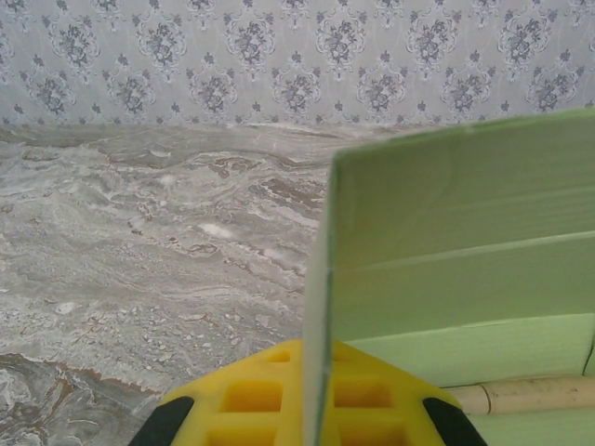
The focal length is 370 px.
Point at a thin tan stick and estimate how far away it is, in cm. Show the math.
Location: (530, 395)
Opposite edges: (519, 379), (522, 412)
Apparent span = sqrt((522 - 519)^2 + (412 - 379)^2) = 33 px
Physical span: about 1.4 cm
Depth = focal length * physical span / apparent span = 370 * 1.4 / 33 = 15.7 cm
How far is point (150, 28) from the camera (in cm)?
46.2
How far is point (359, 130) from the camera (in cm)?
47.5
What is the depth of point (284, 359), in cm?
8.0
